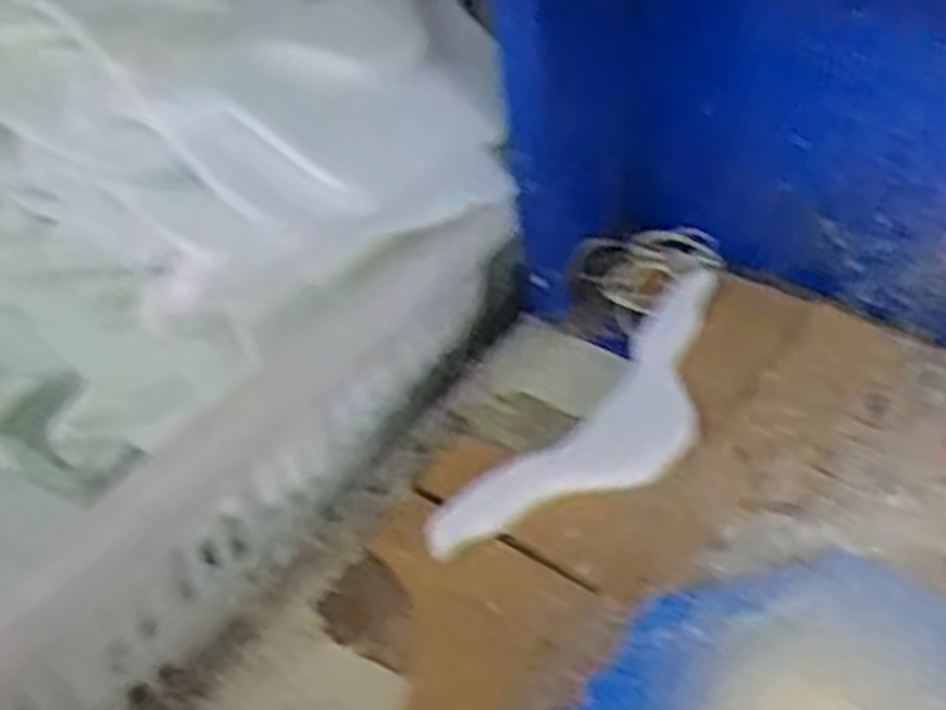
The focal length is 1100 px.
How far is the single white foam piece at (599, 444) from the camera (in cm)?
61.6
